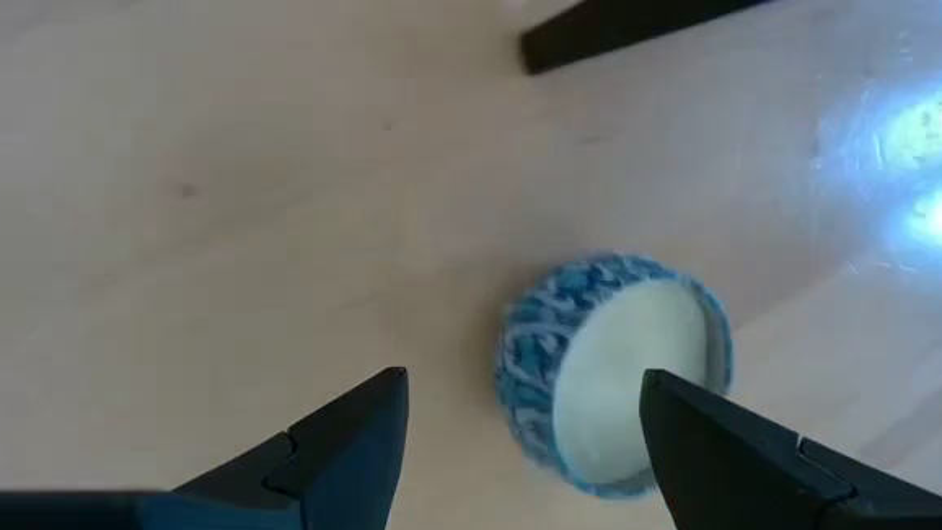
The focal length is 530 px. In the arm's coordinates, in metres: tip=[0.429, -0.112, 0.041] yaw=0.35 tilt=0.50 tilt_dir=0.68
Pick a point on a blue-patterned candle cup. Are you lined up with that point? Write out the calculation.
Blue-patterned candle cup: pixel (616, 318)
Going straight down, the gripper lands at: (443, 344)
Error right in the picture ≈ 0.032 m
Error up in the picture ≈ 0.011 m
Picture right, in the arm's axes = (cos(yaw), sin(yaw)) = (cos(0.35), sin(0.35)) = (0.939, 0.343)
Picture up, in the arm's axes = (-sin(yaw), cos(yaw)) = (-0.343, 0.939)
Move = error right · picture right + error up · picture up = 0.032 · (0.939, 0.343) + 0.011 · (-0.343, 0.939) = (0.026, 0.021) m
New position = tip + move = (0.429, -0.112) + (0.026, 0.021) = (0.455, -0.091) m
Length of the move = √(0.026² + 0.021²) = 0.033 m
Lined up (within 0.02 m)? 0.033 ≥ 0.02, so no
